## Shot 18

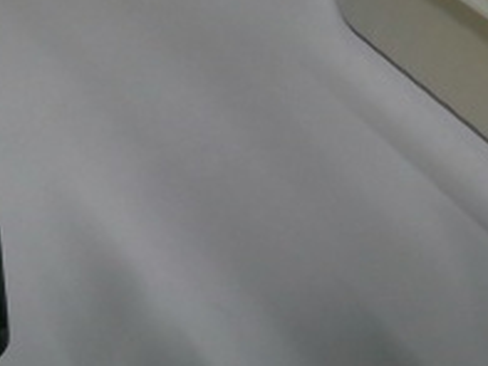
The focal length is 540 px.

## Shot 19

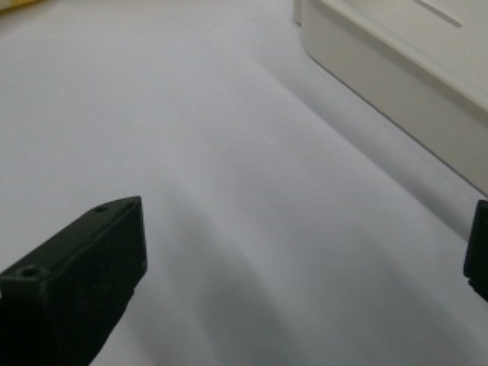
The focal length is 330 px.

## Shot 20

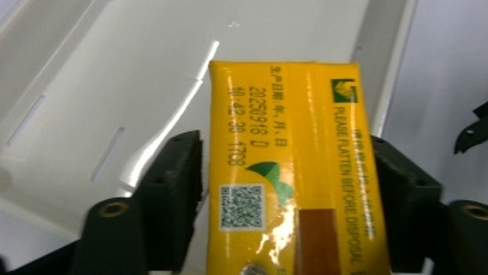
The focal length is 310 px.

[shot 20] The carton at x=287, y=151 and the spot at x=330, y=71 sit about 25 mm from each other.
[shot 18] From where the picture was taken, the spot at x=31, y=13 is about 172 mm away.
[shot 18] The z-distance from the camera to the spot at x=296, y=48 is 165 mm.
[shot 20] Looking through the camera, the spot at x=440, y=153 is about 193 mm away.
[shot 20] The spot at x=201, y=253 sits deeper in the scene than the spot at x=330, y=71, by 85 mm.
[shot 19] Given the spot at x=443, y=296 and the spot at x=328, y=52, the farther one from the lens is the spot at x=328, y=52.
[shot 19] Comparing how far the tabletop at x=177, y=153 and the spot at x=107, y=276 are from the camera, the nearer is the spot at x=107, y=276.
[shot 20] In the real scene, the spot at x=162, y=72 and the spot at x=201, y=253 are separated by 115 mm, point to point.
